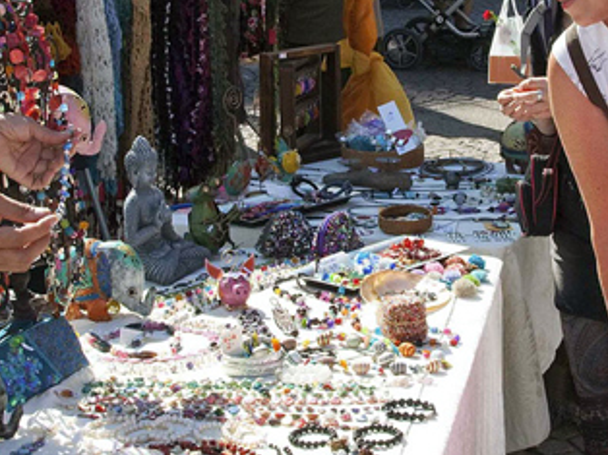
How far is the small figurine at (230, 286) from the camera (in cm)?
271.3
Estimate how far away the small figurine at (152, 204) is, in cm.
298.8
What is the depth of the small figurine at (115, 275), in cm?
264.1
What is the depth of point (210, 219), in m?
3.186
